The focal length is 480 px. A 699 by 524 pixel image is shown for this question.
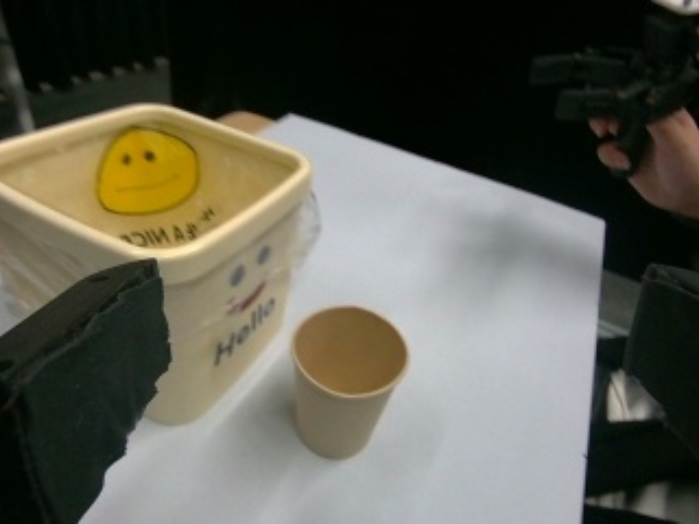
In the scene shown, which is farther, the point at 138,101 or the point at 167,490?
the point at 138,101

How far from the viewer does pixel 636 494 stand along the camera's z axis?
329mm

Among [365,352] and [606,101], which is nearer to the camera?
[365,352]

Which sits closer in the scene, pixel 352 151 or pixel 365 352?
pixel 365 352

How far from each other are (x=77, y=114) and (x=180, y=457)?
2222 mm

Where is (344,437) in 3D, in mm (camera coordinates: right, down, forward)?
(-4, 110, 297)

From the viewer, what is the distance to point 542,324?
0.46 m

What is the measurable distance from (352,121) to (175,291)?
46.66 inches

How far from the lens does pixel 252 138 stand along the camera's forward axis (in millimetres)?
348

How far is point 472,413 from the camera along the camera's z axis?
0.36 m

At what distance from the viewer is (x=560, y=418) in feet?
1.22

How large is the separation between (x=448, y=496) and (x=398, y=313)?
17.1cm

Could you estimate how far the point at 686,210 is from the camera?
1.541ft

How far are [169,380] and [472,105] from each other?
108.4 centimetres

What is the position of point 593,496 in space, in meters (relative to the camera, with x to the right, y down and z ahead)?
(0.178, 0.172, 0.343)

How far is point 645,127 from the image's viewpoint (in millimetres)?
443

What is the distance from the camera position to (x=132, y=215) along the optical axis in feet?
1.27
